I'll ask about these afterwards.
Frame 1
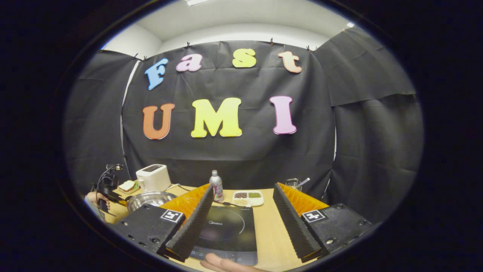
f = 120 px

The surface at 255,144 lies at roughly 800 millimeters from the camera.
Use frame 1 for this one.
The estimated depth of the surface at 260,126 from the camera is 806 millimeters.
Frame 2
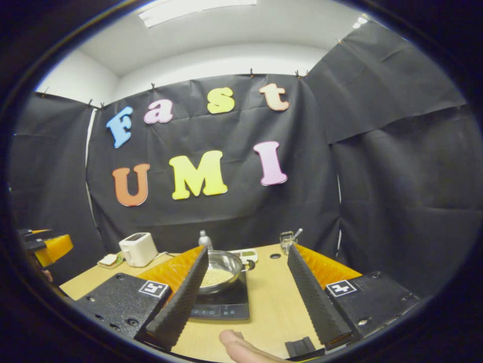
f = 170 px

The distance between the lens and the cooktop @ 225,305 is 323 millimeters.
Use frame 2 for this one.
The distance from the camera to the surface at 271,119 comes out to 1053 millimeters.
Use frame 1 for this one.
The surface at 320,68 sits 755 millimeters from the camera.
